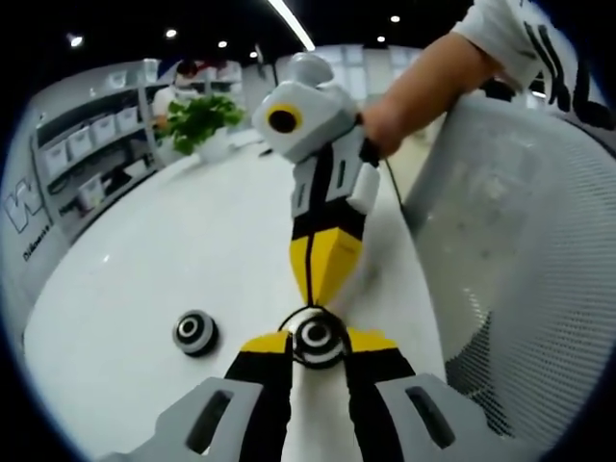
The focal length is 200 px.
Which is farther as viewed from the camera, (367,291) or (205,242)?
(205,242)

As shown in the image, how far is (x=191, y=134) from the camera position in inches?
23.38

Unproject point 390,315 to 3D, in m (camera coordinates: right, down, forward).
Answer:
(0.063, 0.065, 0.152)

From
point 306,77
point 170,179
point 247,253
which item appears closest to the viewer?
point 306,77

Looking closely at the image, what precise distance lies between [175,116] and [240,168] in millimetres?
416

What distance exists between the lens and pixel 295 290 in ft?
0.61

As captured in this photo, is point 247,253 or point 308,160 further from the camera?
point 247,253

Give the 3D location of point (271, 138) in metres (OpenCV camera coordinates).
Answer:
(-0.035, -0.083, 0.157)

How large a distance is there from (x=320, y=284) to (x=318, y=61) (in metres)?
0.17

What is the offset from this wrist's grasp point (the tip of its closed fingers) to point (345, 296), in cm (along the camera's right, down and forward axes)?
(2.4, -0.5, 5.8)

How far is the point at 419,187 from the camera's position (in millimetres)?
254

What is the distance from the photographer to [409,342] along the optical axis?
12.9cm

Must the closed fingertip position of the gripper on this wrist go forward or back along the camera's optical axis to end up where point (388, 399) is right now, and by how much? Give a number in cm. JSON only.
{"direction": "back", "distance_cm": 7.1}

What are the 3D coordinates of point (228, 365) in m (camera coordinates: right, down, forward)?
(-0.067, 0.101, 0.128)

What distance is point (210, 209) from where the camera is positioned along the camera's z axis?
0.35 meters

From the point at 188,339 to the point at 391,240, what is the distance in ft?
0.75

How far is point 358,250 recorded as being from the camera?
13.0cm

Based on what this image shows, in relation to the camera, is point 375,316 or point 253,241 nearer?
point 375,316

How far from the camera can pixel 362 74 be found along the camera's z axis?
3726 mm

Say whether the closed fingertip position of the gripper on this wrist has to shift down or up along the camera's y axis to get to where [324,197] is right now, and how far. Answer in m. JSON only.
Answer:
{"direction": "up", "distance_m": 0.089}

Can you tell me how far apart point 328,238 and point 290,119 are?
9.7 centimetres

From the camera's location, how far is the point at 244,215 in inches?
12.28

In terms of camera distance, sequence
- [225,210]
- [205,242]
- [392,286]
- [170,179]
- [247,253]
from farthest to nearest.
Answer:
[170,179] > [225,210] > [205,242] > [247,253] > [392,286]

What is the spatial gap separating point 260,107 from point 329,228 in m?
0.11

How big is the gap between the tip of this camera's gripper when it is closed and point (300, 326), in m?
0.02

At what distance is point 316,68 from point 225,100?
0.73 metres

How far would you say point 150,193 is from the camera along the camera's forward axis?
57.4 cm
